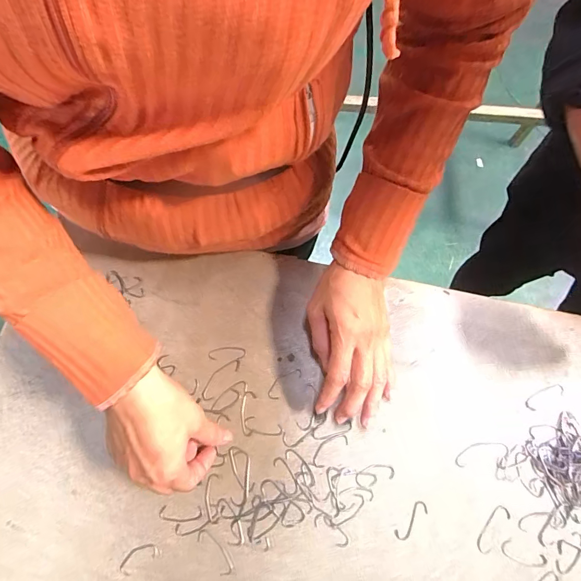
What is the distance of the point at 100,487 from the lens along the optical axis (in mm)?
346

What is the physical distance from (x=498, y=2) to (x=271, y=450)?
37.8 cm

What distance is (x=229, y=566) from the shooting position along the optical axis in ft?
1.081

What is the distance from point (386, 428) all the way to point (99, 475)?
0.878ft

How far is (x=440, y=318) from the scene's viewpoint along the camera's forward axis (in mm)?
400

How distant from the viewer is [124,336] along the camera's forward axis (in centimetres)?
27.7

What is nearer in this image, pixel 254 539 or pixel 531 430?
pixel 254 539

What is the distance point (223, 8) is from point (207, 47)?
0.020m

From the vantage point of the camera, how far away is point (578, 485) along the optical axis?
1.152ft

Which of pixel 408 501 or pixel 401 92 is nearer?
pixel 401 92

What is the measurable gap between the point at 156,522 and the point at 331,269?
0.895 feet

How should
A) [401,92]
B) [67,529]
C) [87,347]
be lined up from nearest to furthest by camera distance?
[87,347] < [401,92] < [67,529]

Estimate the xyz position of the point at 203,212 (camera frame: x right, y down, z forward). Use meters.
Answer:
(-0.074, -0.066, 0.326)

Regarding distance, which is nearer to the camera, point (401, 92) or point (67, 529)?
point (401, 92)

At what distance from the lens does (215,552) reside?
332mm

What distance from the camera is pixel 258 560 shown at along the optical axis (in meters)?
0.330

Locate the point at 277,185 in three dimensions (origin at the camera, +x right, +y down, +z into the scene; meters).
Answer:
(-0.011, -0.094, 0.344)

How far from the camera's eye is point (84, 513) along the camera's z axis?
0.340 meters

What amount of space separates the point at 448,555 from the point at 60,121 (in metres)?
0.442

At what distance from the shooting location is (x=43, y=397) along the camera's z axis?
37.4cm

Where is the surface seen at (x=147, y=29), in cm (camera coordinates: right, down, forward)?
(-5.5, -10.1, 14.9)

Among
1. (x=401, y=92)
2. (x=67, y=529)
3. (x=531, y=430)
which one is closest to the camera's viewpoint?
(x=401, y=92)

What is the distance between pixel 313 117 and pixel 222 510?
33.2cm
